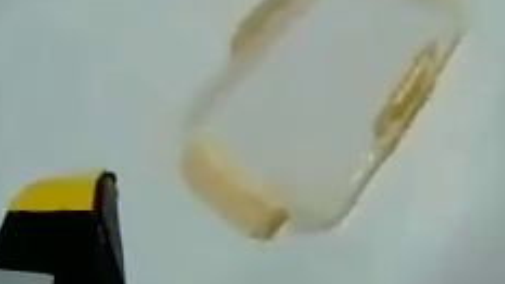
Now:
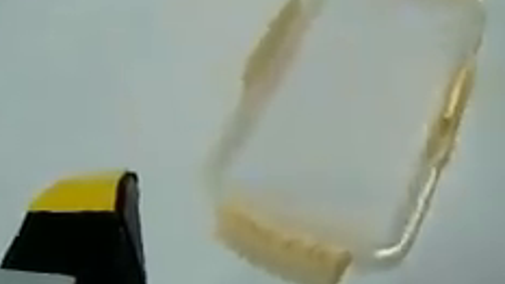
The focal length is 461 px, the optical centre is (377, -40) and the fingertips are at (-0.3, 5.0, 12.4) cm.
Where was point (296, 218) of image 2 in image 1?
[247, 171]
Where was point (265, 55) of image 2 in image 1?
[253, 27]
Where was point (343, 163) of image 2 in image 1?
[301, 132]
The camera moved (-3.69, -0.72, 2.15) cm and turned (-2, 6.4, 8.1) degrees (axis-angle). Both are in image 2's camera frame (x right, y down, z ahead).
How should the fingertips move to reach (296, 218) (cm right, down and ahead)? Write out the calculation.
Match in image 1: (247, 171)
Lens distortion: large, but it mostly cancels out here
Corrected for the turn = (247, 171) rotated by (2, -6.4, -8.1) degrees = (223, 179)
Disparity in x = 223 - 296 = -73 px
Pixels from centre = 223 - 377 = -154 px
Depth = (focal length × move right - pixels from centre × move ahead) / disparity = (461 × (-3.69) - (-154) × 2.15) / (-73) = (-1701.09 - (-331.1)) / (-73) = -1369.99 / (-73) = 18.8 cm
Right of the camera ≈ -3.8 cm
Down from the camera ≈ 12.0 cm
Offset = (right, down, depth) - fingertips = (-3.8, 12.0, 18.8) - (-0.3, 5.0, 12.4) = (-3.5, 7.0, 6.4) cm
Between the fingers? no
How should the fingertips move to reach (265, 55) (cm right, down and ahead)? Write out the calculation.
Match in image 1: (253, 27)
Lens distortion: small
Corrected for the turn = (253, 27) rotated by (2, -6.4, -8.1) degrees = (207, 34)
Disparity in x = 207 - 265 = -58 px
Pixels from centre = 207 - 377 = -170 px
Depth = (focal length × move right - pixels from centre × move ahead) / disparity = (461 × (-3.69) - (-170) × 2.15) / (-58) = (-1701.09 - (-365.5)) / (-58) = -1335.59 / (-58) = 23.0 cm
Right of the camera ≈ -5.8 cm
Down from the camera ≈ 4.8 cm
Offset = (right, down, depth) - fingertips = (-5.8, 4.8, 23.0) - (-0.3, 5.0, 12.4) = (-5.5, -0.2, 10.6) cm
Between the fingers? no
